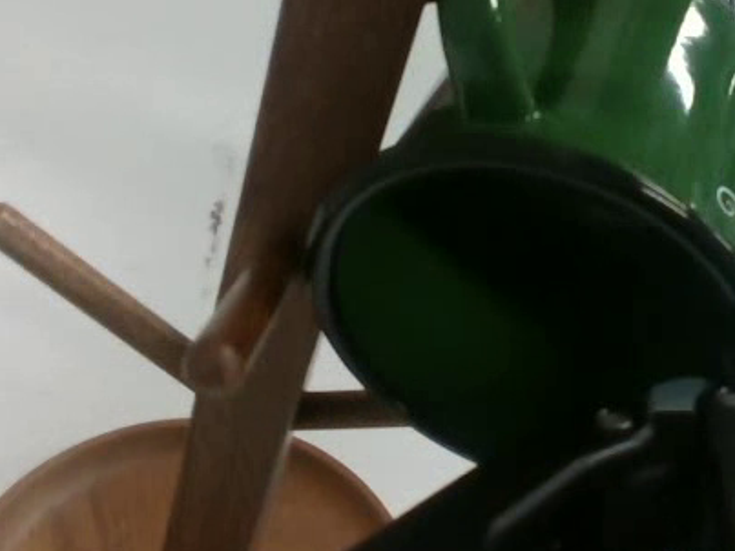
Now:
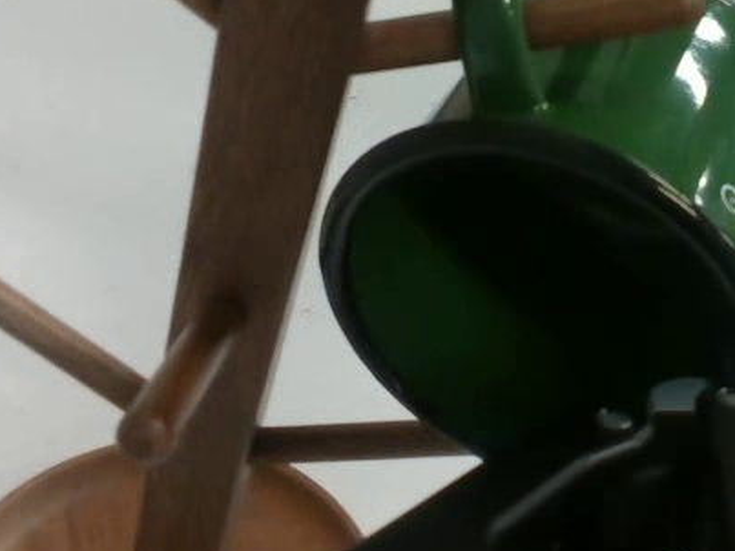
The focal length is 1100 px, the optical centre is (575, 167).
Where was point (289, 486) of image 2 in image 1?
[318, 468]
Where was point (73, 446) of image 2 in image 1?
[98, 425]
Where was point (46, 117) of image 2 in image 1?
[68, 96]
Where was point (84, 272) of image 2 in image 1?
[108, 251]
